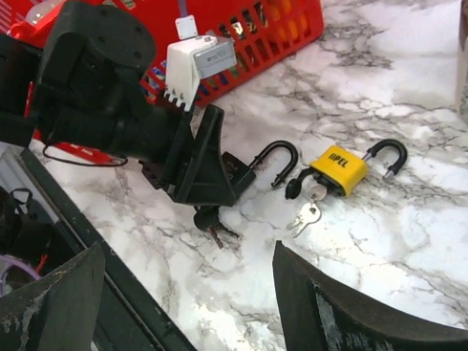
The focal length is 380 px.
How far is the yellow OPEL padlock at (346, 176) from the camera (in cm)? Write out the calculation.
Physical size ≈ 4.7 cm
Edge pixels: (343, 149), (349, 195)
Apparent size = √((349 - 343)² + (195 - 149)²) = 46 px
Distance from the camera = focal length × physical size / apparent size = 380 × 4.7 / 46 = 38.8 cm
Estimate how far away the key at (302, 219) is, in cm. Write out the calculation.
Physical size ≈ 3.7 cm
Edge pixels: (290, 229), (318, 207)
Apparent size = √((318 - 290)² + (229 - 207)²) = 36 px
Distance from the camera = focal length × physical size / apparent size = 380 × 3.7 / 36 = 39.1 cm
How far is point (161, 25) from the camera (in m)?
0.39
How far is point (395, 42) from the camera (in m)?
0.42
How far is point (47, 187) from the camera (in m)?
0.66
